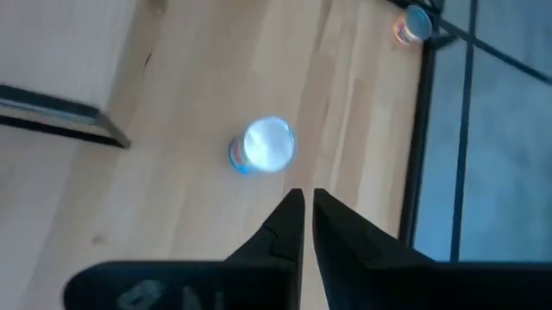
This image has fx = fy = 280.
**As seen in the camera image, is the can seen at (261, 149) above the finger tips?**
Yes.

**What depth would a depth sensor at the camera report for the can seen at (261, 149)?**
13.3 inches.

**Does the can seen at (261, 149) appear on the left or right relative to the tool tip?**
Left.

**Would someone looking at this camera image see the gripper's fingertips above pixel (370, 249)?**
Yes.

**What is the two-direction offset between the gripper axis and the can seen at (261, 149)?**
Left 1.2 inches; down 2.4 inches.

